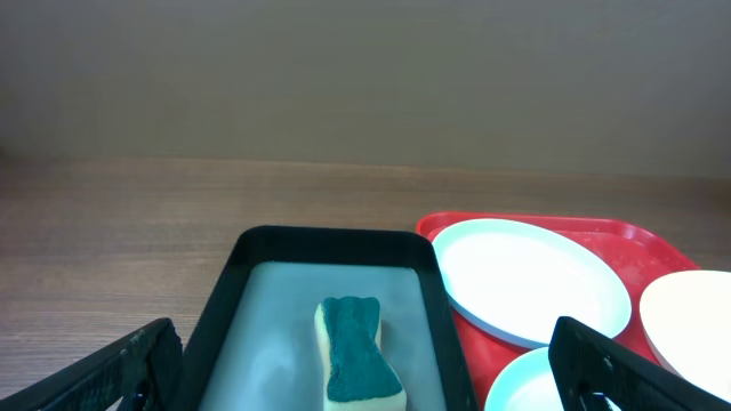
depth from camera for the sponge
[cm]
Around 23.6 cm.
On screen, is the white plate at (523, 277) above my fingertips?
Yes.
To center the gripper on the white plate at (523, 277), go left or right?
Right, that's it.
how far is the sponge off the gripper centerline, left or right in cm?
About 0.3 cm to the left, I think.
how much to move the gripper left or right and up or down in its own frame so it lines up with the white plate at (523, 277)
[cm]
You'd move 16.3 cm to the right and 16.3 cm down.
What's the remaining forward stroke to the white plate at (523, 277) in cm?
Roughly 24.2 cm ahead of the tips.
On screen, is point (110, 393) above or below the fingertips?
In the shot, point (110, 393) is below the fingertips.
